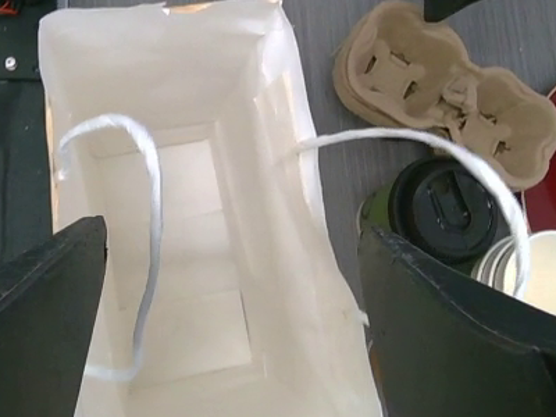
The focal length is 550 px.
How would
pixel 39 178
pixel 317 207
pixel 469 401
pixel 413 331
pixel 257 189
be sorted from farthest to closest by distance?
pixel 39 178, pixel 257 189, pixel 317 207, pixel 413 331, pixel 469 401

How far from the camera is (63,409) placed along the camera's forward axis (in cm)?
11.5

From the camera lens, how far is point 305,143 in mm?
241

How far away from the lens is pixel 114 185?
476 millimetres

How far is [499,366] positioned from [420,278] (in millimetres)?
31

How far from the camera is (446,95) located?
472 millimetres

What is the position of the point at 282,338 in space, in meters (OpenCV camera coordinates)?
(0.003, 0.089, 0.383)

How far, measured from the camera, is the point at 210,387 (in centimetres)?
47.7

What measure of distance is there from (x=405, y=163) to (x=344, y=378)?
1.066ft

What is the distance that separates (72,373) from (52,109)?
0.134 metres

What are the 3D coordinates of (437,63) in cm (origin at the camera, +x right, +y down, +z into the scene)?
(14.9, -13.7, 51.2)

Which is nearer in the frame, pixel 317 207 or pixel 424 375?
pixel 424 375

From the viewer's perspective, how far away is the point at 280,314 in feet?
1.235

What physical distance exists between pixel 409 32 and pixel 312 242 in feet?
1.030

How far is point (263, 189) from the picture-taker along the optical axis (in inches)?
12.82

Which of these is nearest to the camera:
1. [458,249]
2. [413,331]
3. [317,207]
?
[413,331]

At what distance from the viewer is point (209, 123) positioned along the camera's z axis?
1.479ft

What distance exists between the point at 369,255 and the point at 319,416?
0.201 meters

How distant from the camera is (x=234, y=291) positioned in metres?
0.494

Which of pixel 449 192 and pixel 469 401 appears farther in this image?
pixel 449 192

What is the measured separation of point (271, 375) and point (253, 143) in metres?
0.222

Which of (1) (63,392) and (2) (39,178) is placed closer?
(1) (63,392)

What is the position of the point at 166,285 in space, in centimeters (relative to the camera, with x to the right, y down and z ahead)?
(-9.9, 6.7, 47.9)
